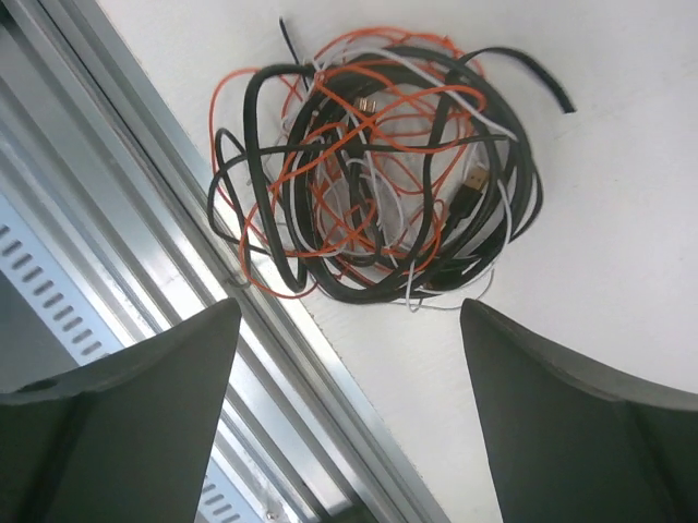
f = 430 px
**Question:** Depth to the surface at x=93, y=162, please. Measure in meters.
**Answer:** About 0.276 meters

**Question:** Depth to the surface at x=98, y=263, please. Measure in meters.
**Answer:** About 0.291 meters

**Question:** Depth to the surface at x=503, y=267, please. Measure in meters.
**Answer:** About 0.289 meters

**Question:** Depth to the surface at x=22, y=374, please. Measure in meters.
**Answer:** About 0.316 meters

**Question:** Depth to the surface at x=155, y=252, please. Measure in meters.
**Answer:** About 0.289 meters

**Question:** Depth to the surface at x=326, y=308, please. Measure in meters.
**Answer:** About 0.299 meters

